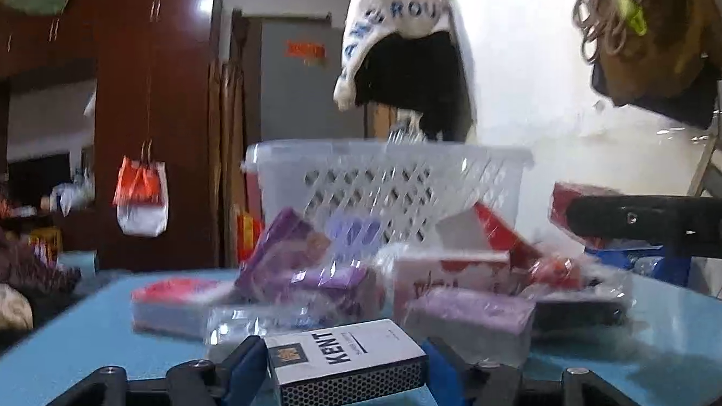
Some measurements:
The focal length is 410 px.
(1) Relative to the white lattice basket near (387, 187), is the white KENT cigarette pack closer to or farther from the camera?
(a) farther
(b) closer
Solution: (b) closer
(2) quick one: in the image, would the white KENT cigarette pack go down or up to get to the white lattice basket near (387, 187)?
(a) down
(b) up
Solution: (b) up
